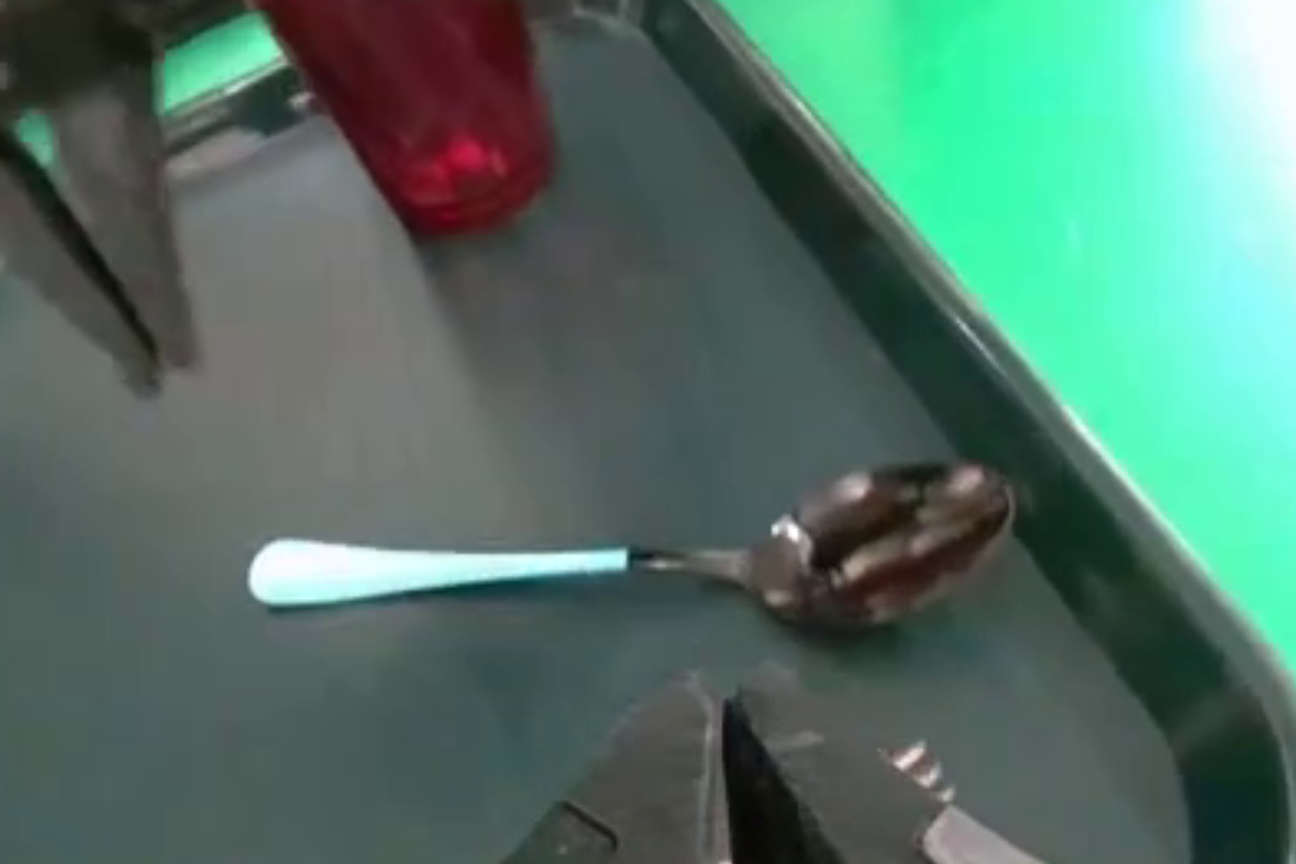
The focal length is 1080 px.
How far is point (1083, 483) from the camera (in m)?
0.246
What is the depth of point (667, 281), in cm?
35.5
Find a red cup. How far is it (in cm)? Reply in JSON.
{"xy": [400, 28], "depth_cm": 34.1}
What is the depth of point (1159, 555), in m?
0.231
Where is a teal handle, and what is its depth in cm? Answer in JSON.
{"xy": [305, 572], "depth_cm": 32.2}
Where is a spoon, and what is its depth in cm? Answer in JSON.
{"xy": [862, 555], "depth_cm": 25.2}
